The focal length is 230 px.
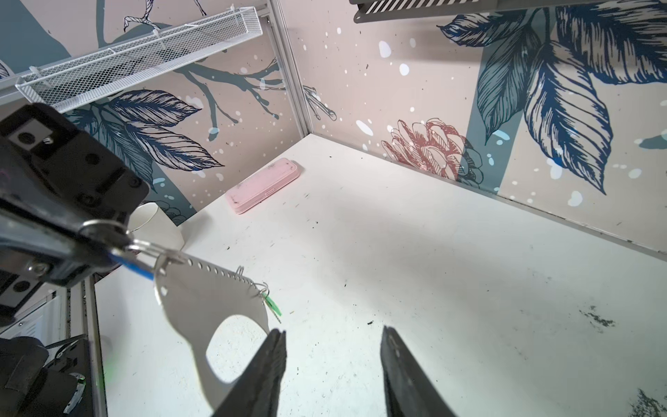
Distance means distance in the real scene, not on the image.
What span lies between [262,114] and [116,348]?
644 millimetres

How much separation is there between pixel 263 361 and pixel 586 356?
1.378ft

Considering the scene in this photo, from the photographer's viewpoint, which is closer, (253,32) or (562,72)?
(562,72)

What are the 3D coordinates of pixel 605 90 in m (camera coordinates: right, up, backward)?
(0.381, 0.150, -0.325)

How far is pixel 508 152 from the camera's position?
455 millimetres

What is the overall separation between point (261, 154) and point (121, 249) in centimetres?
76.1

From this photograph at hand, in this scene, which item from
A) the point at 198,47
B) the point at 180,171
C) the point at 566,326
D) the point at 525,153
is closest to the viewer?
the point at 566,326

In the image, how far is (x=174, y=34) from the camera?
1.688ft

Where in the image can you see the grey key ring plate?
(201, 299)

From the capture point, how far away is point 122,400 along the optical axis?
37.1cm

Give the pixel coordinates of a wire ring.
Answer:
(144, 248)

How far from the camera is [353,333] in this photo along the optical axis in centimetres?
36.5

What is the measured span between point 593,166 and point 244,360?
63.2cm

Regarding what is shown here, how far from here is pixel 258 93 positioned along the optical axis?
0.731 metres

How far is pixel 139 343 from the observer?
430 millimetres

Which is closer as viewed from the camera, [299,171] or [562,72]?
[562,72]

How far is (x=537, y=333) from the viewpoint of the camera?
12.42 inches

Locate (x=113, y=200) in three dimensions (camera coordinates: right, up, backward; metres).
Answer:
(-0.140, 0.003, -0.150)

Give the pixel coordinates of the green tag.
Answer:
[271, 306]

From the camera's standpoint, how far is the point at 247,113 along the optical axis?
2.400 feet
